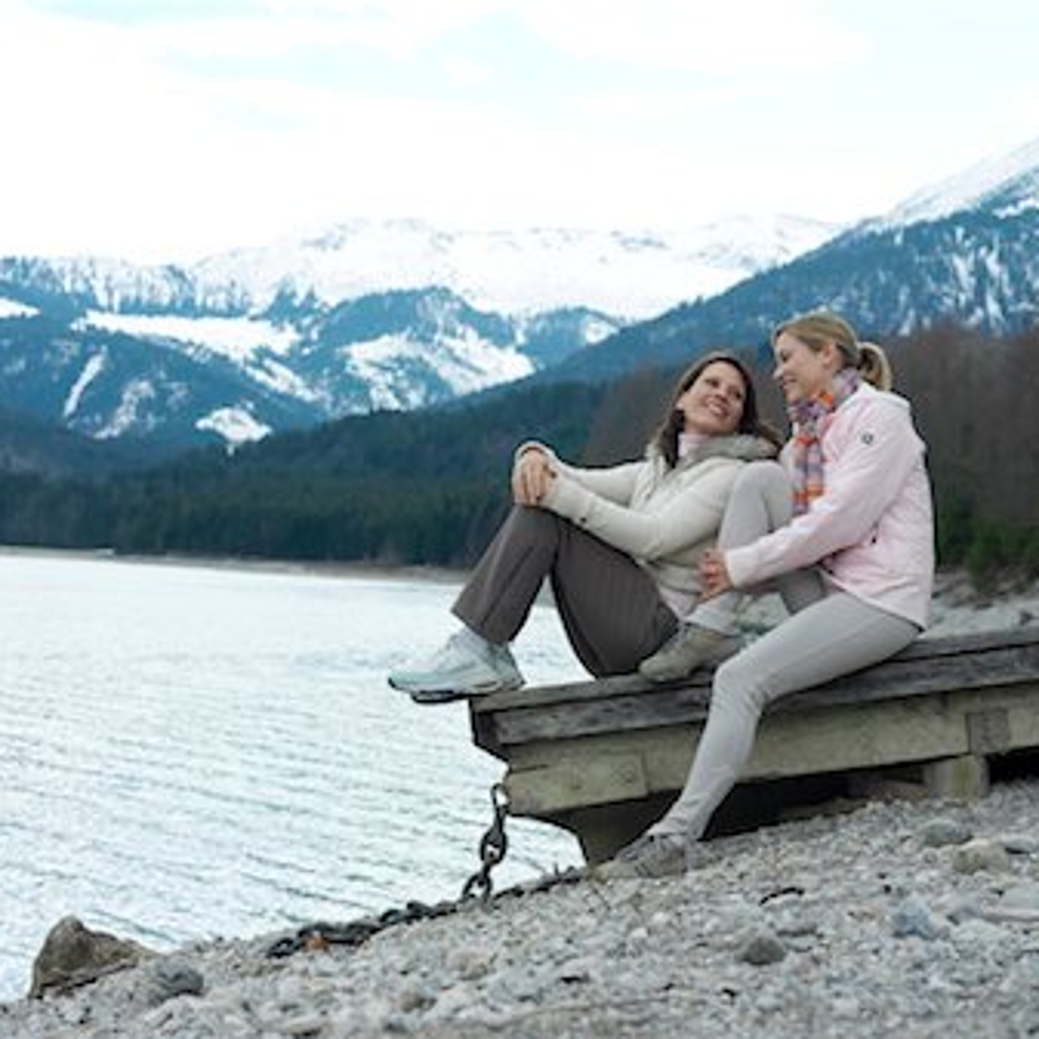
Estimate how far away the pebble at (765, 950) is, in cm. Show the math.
Endpoints: (740, 952), (786, 952)
Actual span ~ 14.9 cm
Span in the image = 786 - 740 = 46 px
Focal length ~ 2240 px
Distance from the camera = focal length * actual span / span in the image = 2240 * 14.9 / 46 = 725.6 cm
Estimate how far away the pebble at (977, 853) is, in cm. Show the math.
Endpoints: (952, 859), (1006, 850)
Actual span ~ 20.3 cm
Span in the image = sqrt((1006 - 952)**2 + (859 - 850)**2) = 55 px
Distance from the camera = focal length * actual span / span in the image = 2240 * 20.3 / 55 = 826.8 cm
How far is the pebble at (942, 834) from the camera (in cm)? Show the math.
Endpoints: (920, 836), (969, 828)
Actual span ~ 19.6 cm
Span in the image = sqrt((969 - 920)**2 + (836 - 828)**2) = 50 px
Distance from the camera = focal length * actual span / span in the image = 2240 * 19.6 / 50 = 878.1 cm
